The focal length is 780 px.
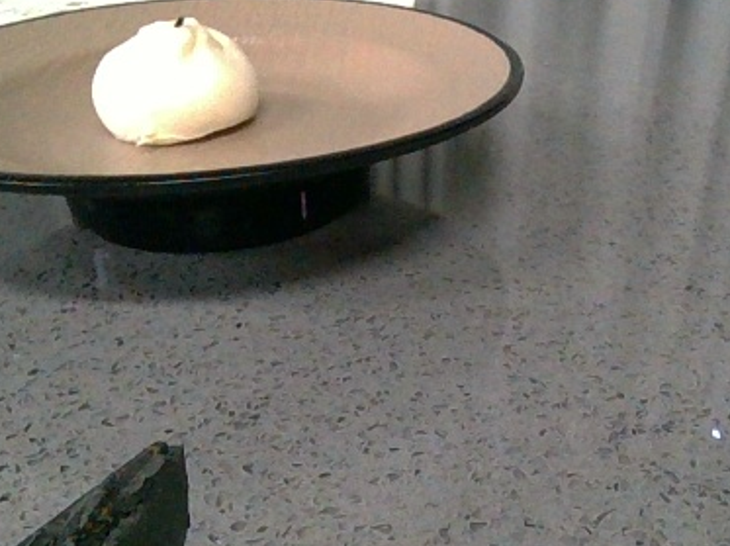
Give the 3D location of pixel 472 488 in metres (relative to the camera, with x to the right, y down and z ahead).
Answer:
(0.023, 0.046, 0.164)

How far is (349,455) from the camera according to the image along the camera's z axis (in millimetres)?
175

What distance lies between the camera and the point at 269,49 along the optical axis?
364 mm

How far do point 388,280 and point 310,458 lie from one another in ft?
0.267

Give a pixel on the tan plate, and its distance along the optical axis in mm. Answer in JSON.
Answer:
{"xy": [386, 61], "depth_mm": 335}

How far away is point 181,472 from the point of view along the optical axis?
0.326ft

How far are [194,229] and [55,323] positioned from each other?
0.052 metres

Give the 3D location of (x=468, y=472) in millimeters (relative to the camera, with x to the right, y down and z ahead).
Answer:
(23, 44, 168)

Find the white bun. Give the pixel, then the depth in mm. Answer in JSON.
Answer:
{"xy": [175, 81], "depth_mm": 270}

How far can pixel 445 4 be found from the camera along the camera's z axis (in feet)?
2.043

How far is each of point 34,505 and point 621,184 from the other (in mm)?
236

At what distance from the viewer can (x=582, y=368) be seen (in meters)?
0.200

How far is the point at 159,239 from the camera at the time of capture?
261mm

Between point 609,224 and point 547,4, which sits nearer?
point 609,224

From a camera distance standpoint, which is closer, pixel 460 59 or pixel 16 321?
pixel 16 321

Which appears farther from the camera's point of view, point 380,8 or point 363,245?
point 380,8

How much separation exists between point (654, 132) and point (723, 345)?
178 millimetres

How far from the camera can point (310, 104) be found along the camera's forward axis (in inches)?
12.89

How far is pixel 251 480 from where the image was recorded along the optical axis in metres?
0.170
